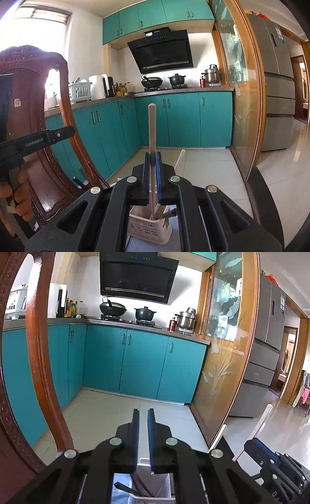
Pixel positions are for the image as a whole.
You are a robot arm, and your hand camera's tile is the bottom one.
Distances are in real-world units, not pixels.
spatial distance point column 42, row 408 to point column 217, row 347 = 1.41 m
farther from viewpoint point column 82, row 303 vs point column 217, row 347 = point column 82, row 303
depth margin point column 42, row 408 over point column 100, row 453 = 0.15 m
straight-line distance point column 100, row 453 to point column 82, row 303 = 2.08 m
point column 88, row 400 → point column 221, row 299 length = 1.72 m
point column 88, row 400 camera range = 1.35 m
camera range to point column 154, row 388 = 1.58 m
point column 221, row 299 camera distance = 1.24 m
